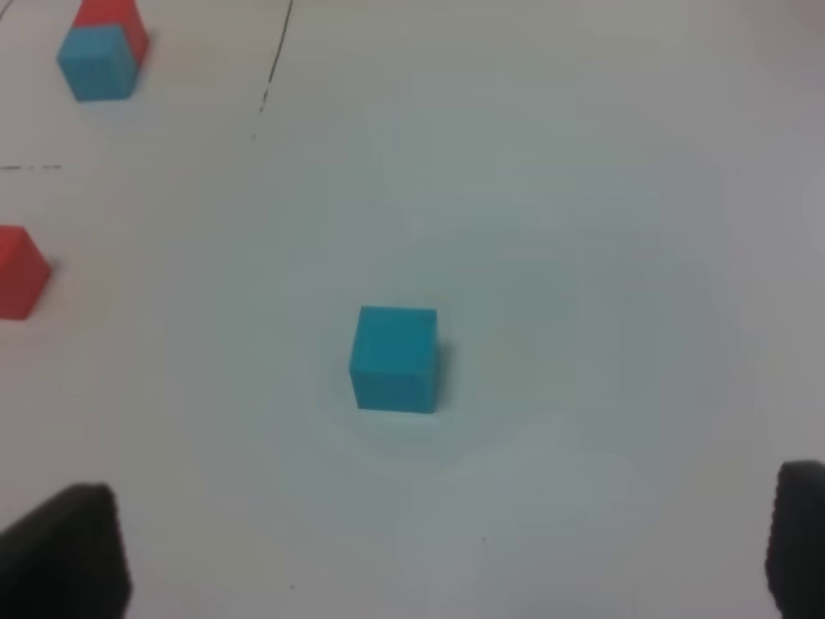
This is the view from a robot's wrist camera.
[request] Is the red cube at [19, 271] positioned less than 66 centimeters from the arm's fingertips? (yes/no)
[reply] yes
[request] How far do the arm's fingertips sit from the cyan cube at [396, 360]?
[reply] approx. 265 millimeters
